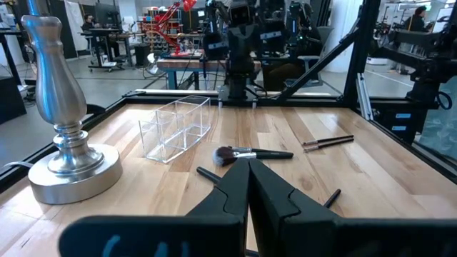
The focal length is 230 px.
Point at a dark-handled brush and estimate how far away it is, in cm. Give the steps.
Position in the image: (226, 155)
Edge pixels: (213, 156), (293, 156)
Size in pixels = 293 - 213 = 80 px
Real size ~ 15.4 cm
Distance from the camera = focal length * real size / size in pixels = 230 * 15.4 / 80 = 44.3 cm
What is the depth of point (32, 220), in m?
0.29
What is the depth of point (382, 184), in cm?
35.9
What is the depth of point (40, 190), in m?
0.32
